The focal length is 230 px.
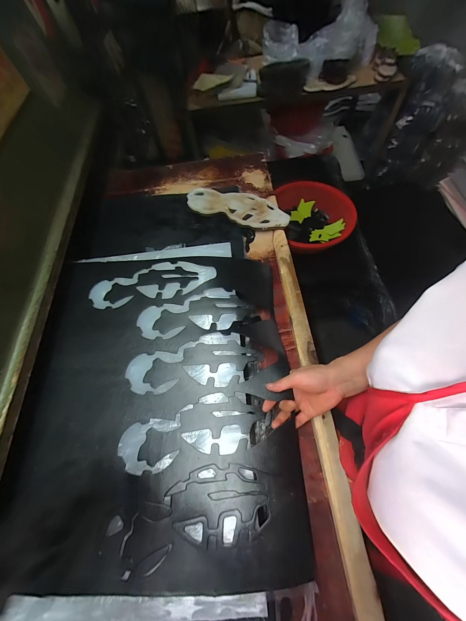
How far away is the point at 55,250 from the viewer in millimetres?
479

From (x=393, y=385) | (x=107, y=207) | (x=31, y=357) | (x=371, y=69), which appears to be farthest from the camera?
(x=371, y=69)

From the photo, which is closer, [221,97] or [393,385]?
[393,385]

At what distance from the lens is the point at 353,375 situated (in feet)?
1.169

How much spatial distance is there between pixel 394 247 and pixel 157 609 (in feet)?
5.961

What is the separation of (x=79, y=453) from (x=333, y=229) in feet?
3.841

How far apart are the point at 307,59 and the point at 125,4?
77.1 centimetres

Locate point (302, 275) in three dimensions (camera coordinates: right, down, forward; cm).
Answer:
(32.6, -16.5, 108.6)

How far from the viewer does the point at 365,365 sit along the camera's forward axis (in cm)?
35.6

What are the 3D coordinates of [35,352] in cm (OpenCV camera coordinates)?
(-34.5, 7.4, 40.7)

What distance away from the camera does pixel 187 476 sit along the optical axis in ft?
1.150

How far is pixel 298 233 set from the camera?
3.640ft

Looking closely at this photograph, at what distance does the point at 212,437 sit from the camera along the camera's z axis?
371mm

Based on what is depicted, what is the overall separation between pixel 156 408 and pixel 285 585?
11.24 inches

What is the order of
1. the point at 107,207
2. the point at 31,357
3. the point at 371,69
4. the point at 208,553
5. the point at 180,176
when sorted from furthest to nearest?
the point at 371,69 > the point at 180,176 > the point at 107,207 > the point at 31,357 > the point at 208,553

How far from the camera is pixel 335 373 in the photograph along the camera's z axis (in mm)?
359

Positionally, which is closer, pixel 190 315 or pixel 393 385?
pixel 393 385

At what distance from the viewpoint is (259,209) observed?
1.967 ft

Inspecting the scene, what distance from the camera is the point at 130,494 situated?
34.5cm

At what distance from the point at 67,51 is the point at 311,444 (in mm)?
1091

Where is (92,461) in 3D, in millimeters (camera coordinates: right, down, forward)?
(-216, 232, 359)

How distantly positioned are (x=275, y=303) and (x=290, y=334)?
0.079 m

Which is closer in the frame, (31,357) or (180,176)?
(31,357)
